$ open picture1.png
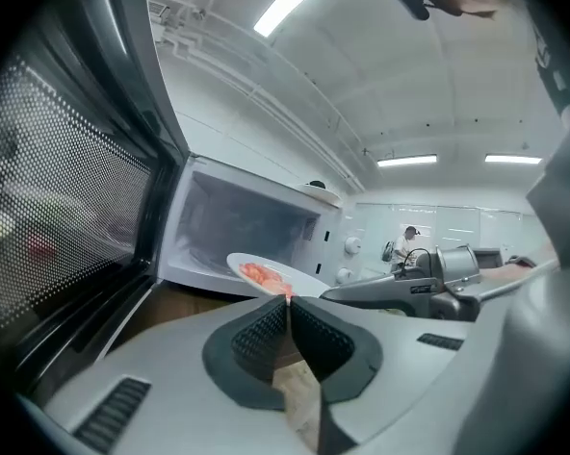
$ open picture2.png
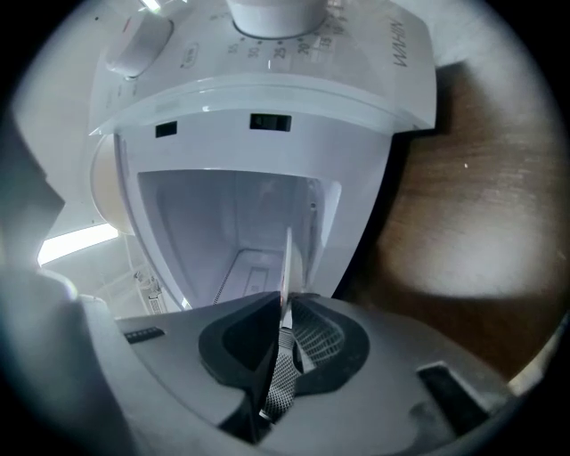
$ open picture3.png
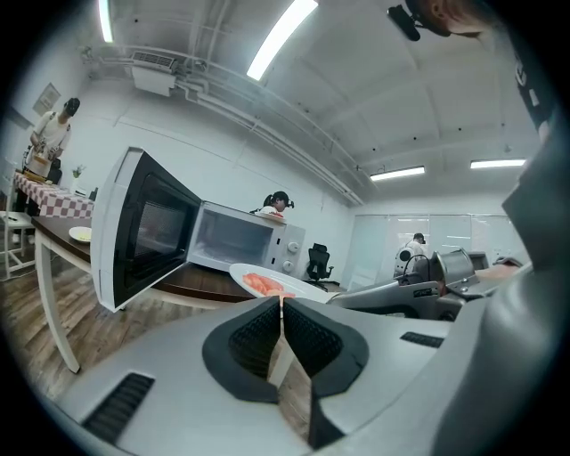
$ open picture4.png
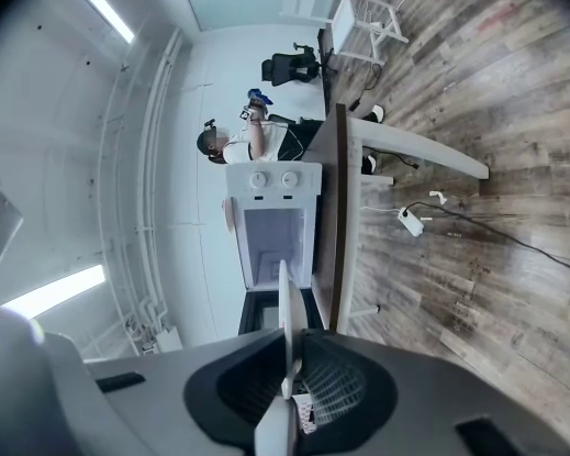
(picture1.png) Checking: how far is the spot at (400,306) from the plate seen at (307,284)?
110 millimetres.
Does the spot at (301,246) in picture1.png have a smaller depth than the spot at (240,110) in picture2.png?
No.
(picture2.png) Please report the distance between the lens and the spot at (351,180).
81 millimetres.
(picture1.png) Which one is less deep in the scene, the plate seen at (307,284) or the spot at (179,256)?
The plate seen at (307,284).
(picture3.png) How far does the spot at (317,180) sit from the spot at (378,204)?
1988 millimetres.
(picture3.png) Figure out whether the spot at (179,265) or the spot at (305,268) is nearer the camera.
The spot at (179,265).
